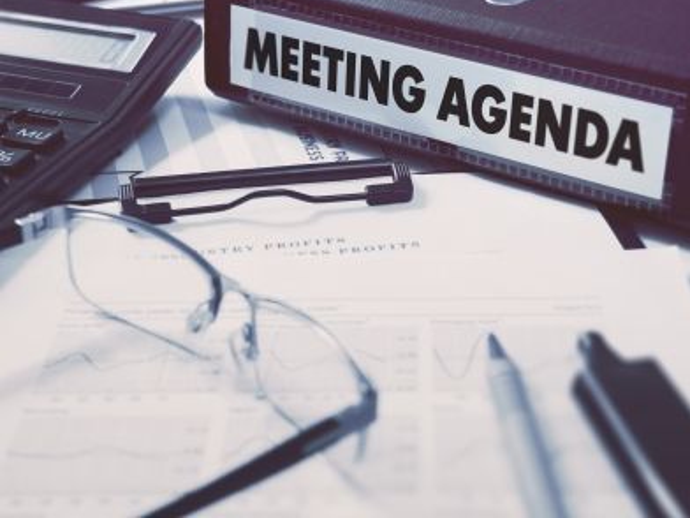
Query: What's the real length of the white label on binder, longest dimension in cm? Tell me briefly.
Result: Roughly 17.5 centimetres at its longest.
